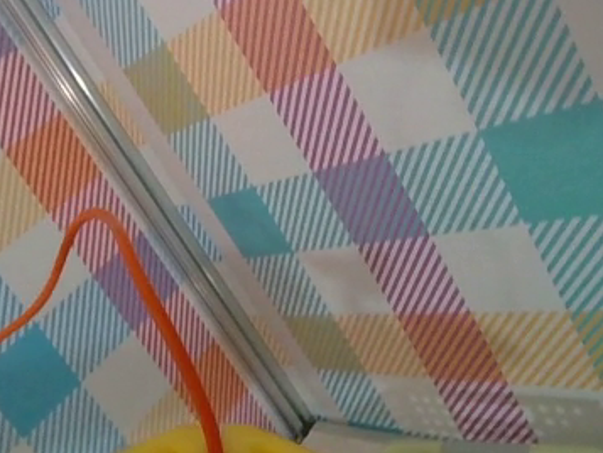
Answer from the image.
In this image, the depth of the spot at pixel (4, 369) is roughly 67.0 cm.
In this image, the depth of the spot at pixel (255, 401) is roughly 90.9 cm.
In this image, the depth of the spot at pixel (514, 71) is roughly 47.7 cm.
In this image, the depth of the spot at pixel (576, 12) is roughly 43.2 cm.
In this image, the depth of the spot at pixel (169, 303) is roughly 82.8 cm.
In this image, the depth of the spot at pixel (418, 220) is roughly 60.8 cm.
